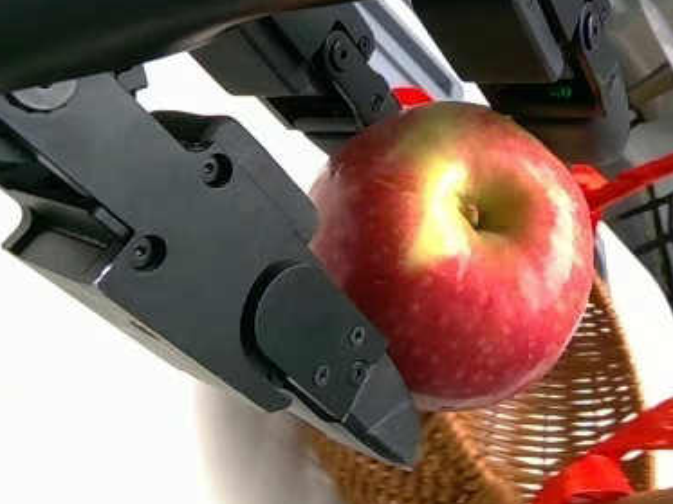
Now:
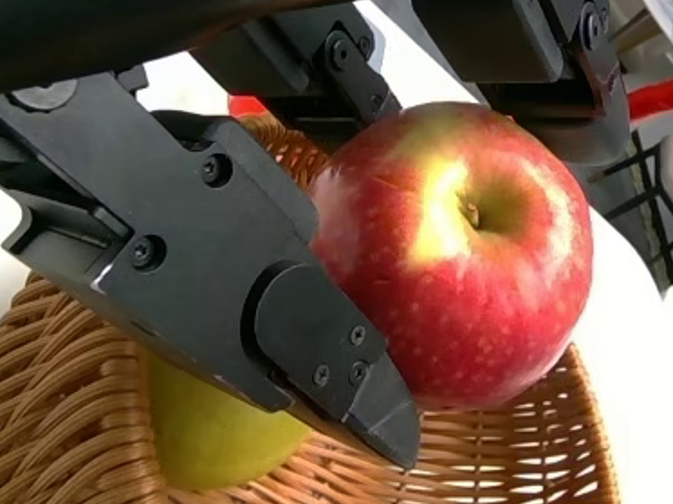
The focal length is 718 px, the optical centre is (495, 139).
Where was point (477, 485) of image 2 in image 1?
[549, 430]
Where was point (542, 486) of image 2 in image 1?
[597, 432]
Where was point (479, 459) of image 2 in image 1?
[550, 412]
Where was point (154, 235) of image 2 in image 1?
on the gripper
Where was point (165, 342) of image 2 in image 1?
on the gripper
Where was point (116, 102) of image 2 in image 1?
on the gripper
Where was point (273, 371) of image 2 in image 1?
on the gripper
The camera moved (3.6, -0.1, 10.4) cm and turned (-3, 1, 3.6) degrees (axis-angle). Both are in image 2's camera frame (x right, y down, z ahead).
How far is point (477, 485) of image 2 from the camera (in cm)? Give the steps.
Match in image 1: (549, 430)
Lens distortion: small
Without the rotation = (549, 430) rotated by (3, -1, -3.6) degrees = (552, 383)
Parallax in y = 383 − 485 = -102 px
Pixels from centre = 383 − 139 = 244 px
Depth = (focal length × move down − pixels from centre × move ahead) / parallax = (718 × (-0.1) − 244 × 10.4) / (-102) = (-71.8 − 2537.6) / (-102) = -2609.4 / (-102) = 25.6 cm
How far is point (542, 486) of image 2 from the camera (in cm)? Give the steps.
Match in image 1: (597, 432)
Lens distortion: small
Without the rotation = (597, 432) rotated by (3, -1, -3.6) degrees = (599, 382)
Parallax in y = 382 − 486 = -104 px
Pixels from centre = 382 − 139 = 243 px
Depth = (focal length × move down − pixels from centre × move ahead) / parallax = (718 × (-0.1) − 243 × 10.4) / (-104) = (-71.8 − 2527.2) / (-104) = -2599 / (-104) = 25.0 cm
